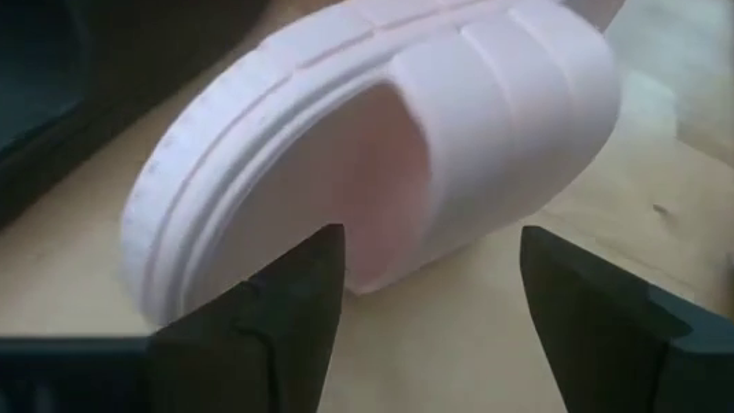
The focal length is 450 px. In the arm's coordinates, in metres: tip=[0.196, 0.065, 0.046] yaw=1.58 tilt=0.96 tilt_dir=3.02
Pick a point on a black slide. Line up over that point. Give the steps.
Black slide: at (110, 3)
Going straight down, the gripper lands at: (435, 248)
Offset right in the image ≈ -0.113 m
Offset up in the image ≈ 0.091 m
Image right, in the arm's axes = (cos(yaw), sin(yaw)) = (cos(1.58), sin(1.58)) = (-0.009, 1.000)
Image up, in the arm's axes = (-sin(yaw), cos(yaw)) = (-1.000, -0.009)
Move = offset right × image right + offset up × image up = -0.113 × (-0.009, 1.000) + 0.091 × (-1.000, -0.009) = (-0.090, -0.114) m
Goal = tip + move = (0.196, 0.065) + (-0.090, -0.114) = (0.106, -0.049) m
Distance to move = √((-0.090)² + (-0.114)²) = 0.145 m
Lined up already (within 0.02 m)? 0.145 ≥ 0.02, so no
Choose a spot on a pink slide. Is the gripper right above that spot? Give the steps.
Pink slide: at (415, 113)
Going straight down, the gripper lands at: (435, 248)
Offset right in the image ≈ -0.011 m
Offset up in the image ≈ 0.019 m
Image right, in the arm's axes = (cos(yaw), sin(yaw)) = (cos(1.58), sin(1.58)) = (-0.009, 1.000)
Image up, in the arm's axes = (-sin(yaw), cos(yaw)) = (-1.000, -0.009)
Move = offset right × image right + offset up × image up = -0.011 × (-0.009, 1.000) + 0.019 × (-1.000, -0.009) = (-0.019, -0.011) m
Goal = tip + move = (0.196, 0.065) + (-0.019, -0.011) = (0.177, 0.054) m
Distance to move = √((-0.019)² + (-0.011)²) = 0.022 m
Lined up (within 0.02 m)? 0.022 ≥ 0.02, so no
